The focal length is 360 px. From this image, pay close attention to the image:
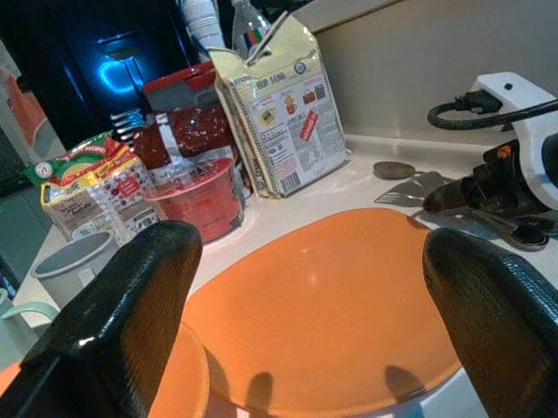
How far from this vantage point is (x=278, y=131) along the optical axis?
1.613 feet

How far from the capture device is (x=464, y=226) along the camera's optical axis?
1.035 ft

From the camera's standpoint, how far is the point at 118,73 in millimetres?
606

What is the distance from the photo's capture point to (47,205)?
46.9 centimetres

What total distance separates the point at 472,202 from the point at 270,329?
0.636ft

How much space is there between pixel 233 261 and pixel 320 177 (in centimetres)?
20.5

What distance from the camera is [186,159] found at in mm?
538

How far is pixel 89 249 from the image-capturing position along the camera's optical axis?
0.39m

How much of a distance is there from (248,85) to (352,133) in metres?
0.20

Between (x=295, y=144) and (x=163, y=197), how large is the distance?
0.20 m

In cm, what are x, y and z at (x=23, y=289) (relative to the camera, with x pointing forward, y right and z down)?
(52.4, -38.5, 12.2)

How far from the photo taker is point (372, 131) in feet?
1.74

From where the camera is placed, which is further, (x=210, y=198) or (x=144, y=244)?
(x=210, y=198)

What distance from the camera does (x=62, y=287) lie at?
1.092 feet

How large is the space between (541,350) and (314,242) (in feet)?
1.01

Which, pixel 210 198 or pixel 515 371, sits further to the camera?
pixel 210 198

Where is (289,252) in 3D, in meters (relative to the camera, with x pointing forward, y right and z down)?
(0.364, 0.007, 0.046)

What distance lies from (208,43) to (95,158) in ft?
0.97

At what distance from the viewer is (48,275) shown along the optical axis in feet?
1.08

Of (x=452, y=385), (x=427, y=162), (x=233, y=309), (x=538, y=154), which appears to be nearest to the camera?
(x=452, y=385)

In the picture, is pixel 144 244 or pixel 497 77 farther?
pixel 497 77

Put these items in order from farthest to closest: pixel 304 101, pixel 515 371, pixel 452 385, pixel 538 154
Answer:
pixel 304 101 > pixel 538 154 > pixel 452 385 > pixel 515 371

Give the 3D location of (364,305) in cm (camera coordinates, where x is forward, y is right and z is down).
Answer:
(27.0, 6.2, 7.4)
